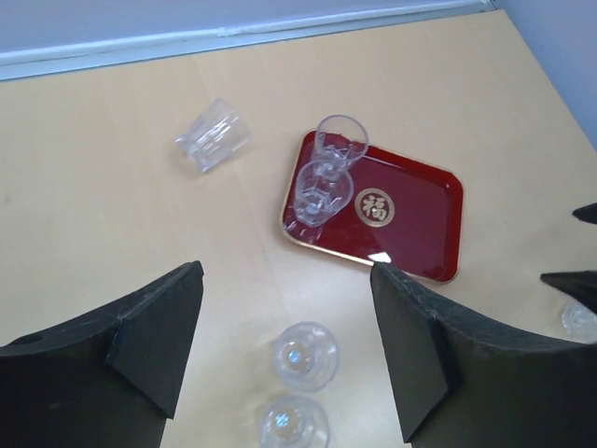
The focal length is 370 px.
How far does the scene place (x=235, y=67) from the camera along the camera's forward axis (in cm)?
52.3

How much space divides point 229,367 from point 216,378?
1.6cm

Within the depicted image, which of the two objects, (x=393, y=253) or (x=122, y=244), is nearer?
(x=122, y=244)

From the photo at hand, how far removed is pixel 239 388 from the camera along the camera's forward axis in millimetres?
386

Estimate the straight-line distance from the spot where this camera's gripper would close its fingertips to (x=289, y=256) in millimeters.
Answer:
298

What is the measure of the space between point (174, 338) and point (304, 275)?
12.90 inches

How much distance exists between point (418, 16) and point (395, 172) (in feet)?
1.107

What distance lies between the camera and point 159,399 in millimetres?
106

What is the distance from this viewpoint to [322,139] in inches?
18.06

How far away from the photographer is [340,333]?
0.428 m

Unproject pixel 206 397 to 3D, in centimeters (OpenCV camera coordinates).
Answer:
(-9.8, 17.4, 37.7)

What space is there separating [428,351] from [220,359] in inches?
13.63

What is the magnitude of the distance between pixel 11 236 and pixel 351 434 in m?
0.425

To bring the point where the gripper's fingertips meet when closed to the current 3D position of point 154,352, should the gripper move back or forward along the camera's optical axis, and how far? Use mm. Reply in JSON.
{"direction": "back", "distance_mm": 47}

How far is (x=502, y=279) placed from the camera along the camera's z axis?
0.497m

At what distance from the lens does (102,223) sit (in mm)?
414

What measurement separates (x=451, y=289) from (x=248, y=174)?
304mm

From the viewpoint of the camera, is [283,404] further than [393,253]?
No

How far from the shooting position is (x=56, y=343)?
7.0 centimetres

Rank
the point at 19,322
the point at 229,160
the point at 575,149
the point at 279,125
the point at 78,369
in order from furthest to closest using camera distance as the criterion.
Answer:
the point at 575,149 > the point at 279,125 > the point at 229,160 > the point at 19,322 > the point at 78,369

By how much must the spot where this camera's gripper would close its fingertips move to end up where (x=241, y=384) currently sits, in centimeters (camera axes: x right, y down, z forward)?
(-5.8, 14.9, 23.9)

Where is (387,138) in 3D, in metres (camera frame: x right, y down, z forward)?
(0.127, -0.134, 0.536)

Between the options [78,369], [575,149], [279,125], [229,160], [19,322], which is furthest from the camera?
[575,149]

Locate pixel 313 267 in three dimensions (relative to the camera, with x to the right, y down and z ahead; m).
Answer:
(0.016, 0.046, 0.448)

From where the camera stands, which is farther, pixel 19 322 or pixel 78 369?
pixel 19 322

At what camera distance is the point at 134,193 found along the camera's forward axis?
43.3 cm

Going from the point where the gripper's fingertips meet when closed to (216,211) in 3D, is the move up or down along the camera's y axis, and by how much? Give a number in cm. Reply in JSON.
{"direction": "up", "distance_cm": 3.8}
